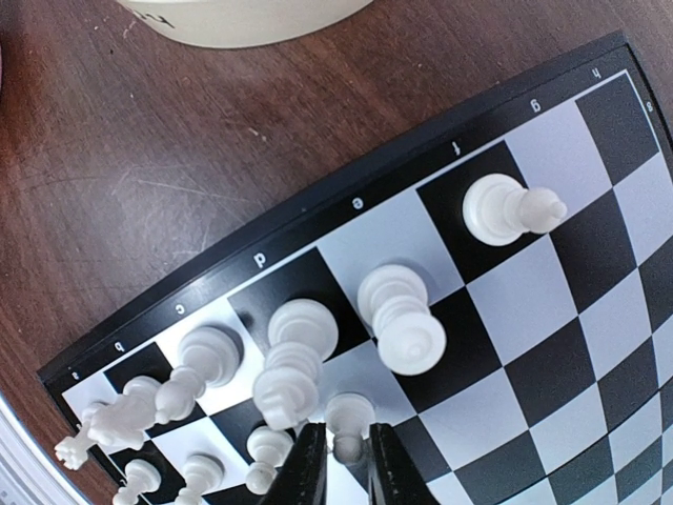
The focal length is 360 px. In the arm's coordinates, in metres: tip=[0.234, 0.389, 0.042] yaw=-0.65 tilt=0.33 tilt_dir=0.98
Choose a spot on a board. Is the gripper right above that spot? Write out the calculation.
Board: pixel (543, 407)
Spot straight below the gripper: (347, 440)
Error right in the picture ≈ 0.070 m
Error up in the picture ≈ -0.005 m, ignoring height (the point only appears above the landing spot because of the viewpoint)
Picture right, in the arm's axes = (cos(yaw), sin(yaw)) = (cos(-0.65), sin(-0.65)) = (0.796, -0.605)
Picture up, in the arm's axes = (-sin(yaw), cos(yaw)) = (0.605, 0.796)
Move = error right × picture right + error up × picture up = 0.070 × (0.796, -0.605) + (-0.005) × (0.605, 0.796) = (0.053, -0.046) m
Goal = tip + move = (0.234, 0.389) + (0.053, -0.046) = (0.287, 0.343) m
Length of the move = √(0.053² + (-0.046)²) = 0.070 m
Lined up (within 0.02 m)? 0.070 ≥ 0.02, so no
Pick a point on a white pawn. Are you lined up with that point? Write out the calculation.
White pawn: pixel (489, 220)
Spot straight below the gripper: (347, 440)
Error right in the picture ≈ 0.039 m
Error up in the picture ≈ 0.061 m
Picture right, in the arm's axes = (cos(yaw), sin(yaw)) = (cos(-0.65), sin(-0.65)) = (0.796, -0.605)
Picture up, in the arm's axes = (-sin(yaw), cos(yaw)) = (0.605, 0.796)
Move = error right × picture right + error up × picture up = 0.039 × (0.796, -0.605) + 0.061 × (0.605, 0.796) = (0.068, 0.025) m
Goal = tip + move = (0.234, 0.389) + (0.068, 0.025) = (0.302, 0.414) m
Length of the move = √(0.068² + 0.025²) = 0.072 m
Lined up (within 0.02 m)? 0.072 ≥ 0.02, so no
